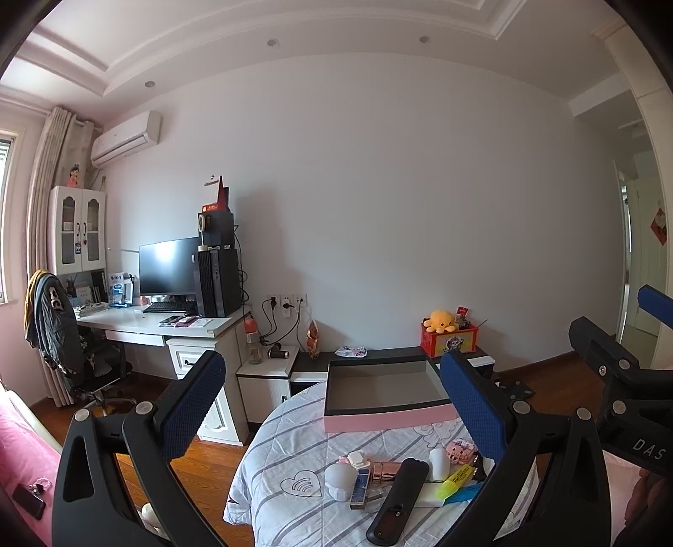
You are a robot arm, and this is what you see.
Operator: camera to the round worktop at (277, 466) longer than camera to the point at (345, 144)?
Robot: No
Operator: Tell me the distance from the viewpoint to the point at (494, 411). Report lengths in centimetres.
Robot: Around 6.6 centimetres
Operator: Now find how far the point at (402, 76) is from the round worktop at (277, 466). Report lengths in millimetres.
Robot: Around 2218 millimetres
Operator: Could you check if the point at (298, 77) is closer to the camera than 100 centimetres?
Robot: No
